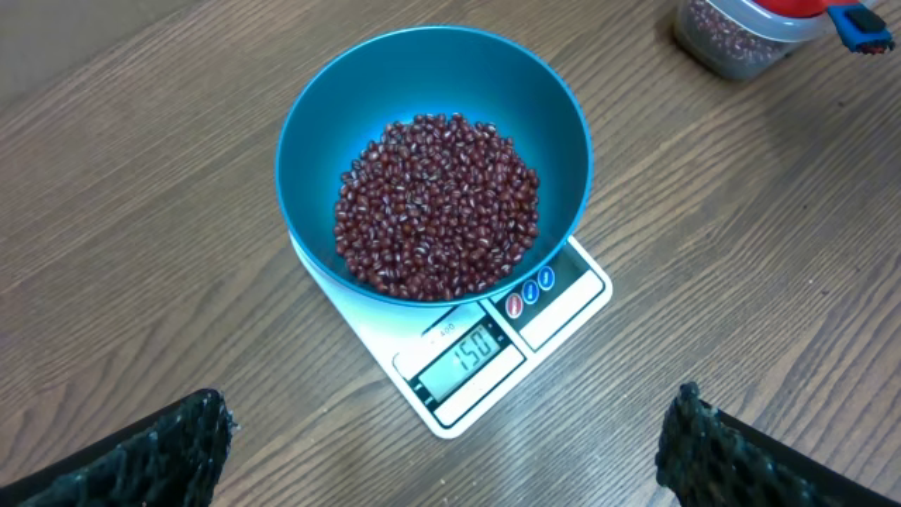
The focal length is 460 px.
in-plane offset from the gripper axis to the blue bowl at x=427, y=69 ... 1.5 cm to the left, then 5.0 cm up
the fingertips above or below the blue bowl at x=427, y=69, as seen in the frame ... below
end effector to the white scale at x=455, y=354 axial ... 16.3 cm
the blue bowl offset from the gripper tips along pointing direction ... 23.6 cm
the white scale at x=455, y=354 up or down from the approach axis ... down
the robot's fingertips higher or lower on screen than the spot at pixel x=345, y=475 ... higher
